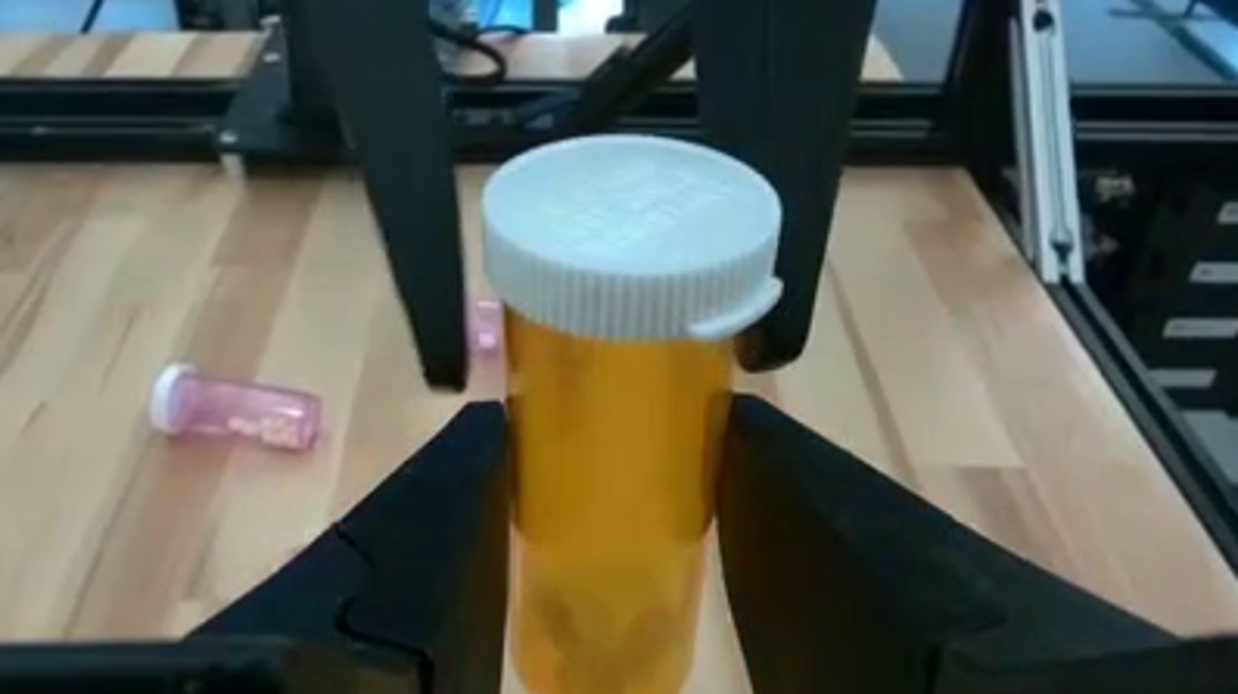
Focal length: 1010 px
In the image, the cap located at x=632, y=219 is, relative to the pink bottle located at x=203, y=406, on the right.
The pink bottle located at x=203, y=406 is the target; the vertical direction the cap located at x=632, y=219 needs to travel in the image is down.
the cap located at x=632, y=219 is the destination; in depth from the camera, the pink bottle located at x=203, y=406 goes closer
